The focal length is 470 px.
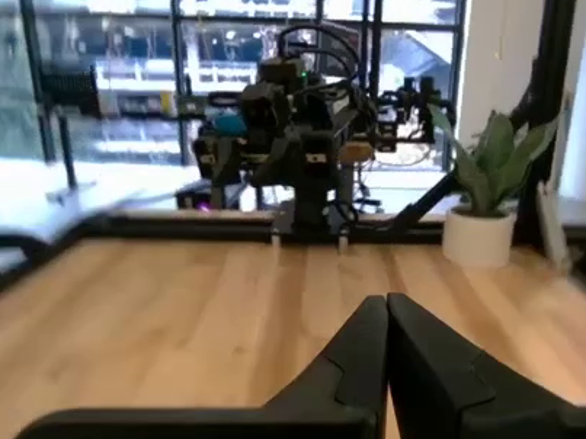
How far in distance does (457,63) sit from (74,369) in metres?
4.17

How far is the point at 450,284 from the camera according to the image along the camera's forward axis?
619 millimetres

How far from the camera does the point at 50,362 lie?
452 mm

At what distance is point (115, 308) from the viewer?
0.56 m

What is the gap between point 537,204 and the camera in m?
0.74

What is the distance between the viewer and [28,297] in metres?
0.59

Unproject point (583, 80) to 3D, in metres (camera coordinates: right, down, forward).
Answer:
(2.303, -1.103, 3.531)

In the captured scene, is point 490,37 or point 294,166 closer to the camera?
point 294,166

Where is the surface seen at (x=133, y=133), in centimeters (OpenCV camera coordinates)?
(-136.9, -74.5, 424.1)

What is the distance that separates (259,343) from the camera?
47.9 centimetres

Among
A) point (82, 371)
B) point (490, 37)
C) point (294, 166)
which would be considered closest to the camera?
point (82, 371)

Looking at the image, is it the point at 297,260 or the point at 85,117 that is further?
the point at 85,117

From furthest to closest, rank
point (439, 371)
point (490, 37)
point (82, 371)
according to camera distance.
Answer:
point (490, 37), point (82, 371), point (439, 371)

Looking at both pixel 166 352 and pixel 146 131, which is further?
pixel 146 131

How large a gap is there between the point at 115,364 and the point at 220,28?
4.00 metres

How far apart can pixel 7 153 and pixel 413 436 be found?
4.98m

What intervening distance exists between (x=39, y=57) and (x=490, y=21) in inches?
148.73

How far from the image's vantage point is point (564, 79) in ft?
2.34

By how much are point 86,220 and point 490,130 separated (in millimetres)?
674

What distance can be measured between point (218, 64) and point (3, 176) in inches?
96.47

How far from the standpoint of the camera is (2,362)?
454 mm

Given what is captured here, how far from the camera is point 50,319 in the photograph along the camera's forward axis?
0.54 metres

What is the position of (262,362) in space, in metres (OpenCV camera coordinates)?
(-0.028, 0.135, 0.445)
